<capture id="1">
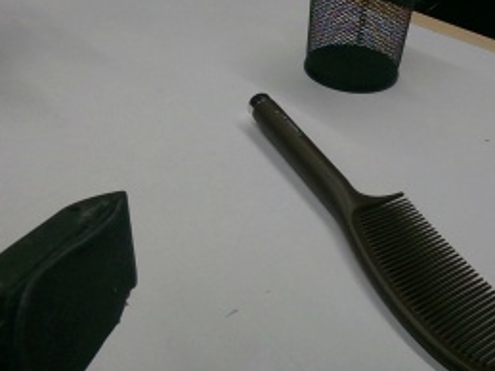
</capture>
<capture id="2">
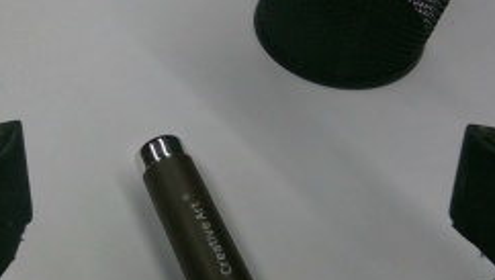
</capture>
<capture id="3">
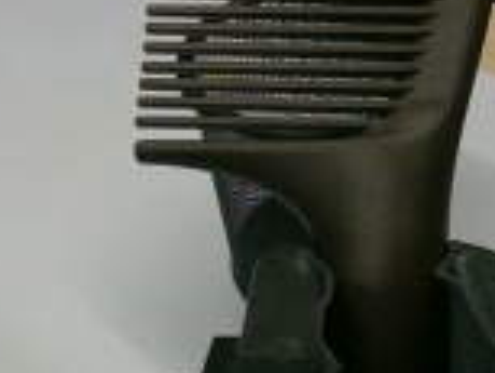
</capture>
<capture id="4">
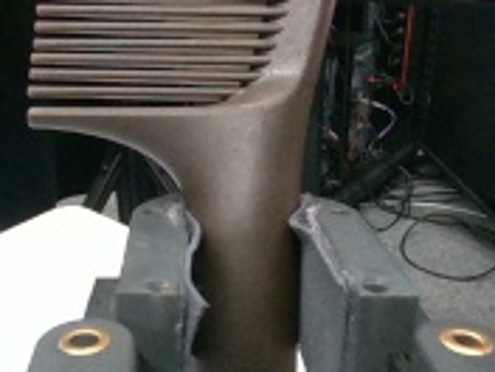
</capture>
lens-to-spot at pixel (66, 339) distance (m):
0.069
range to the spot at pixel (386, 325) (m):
0.076
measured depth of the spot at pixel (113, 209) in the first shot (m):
0.083
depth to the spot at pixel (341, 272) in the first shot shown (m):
0.201
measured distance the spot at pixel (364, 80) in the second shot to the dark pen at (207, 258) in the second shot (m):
0.111
